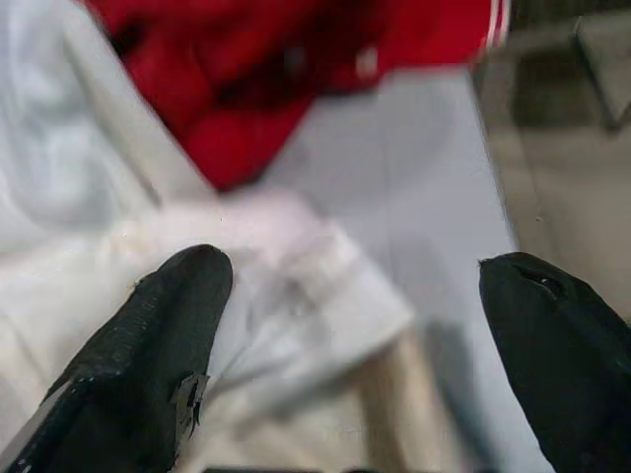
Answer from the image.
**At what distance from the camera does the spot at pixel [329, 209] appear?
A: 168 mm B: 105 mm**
A

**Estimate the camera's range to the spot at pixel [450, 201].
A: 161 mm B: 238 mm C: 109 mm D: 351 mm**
A

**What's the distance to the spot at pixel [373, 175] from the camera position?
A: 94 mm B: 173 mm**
B

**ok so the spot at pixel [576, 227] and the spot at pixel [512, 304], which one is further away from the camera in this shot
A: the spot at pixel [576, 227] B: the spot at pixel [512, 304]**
A

